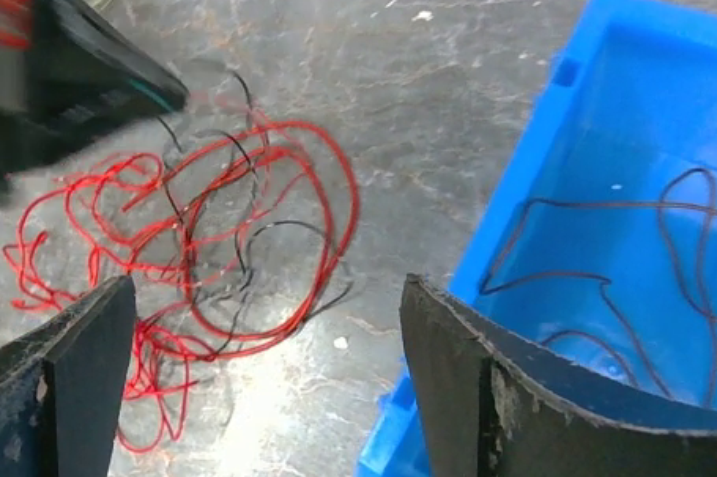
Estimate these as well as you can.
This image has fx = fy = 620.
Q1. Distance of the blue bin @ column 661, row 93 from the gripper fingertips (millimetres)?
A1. 205mm.

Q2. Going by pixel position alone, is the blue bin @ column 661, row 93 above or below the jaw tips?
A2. Above.

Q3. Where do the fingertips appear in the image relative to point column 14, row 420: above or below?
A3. Above.

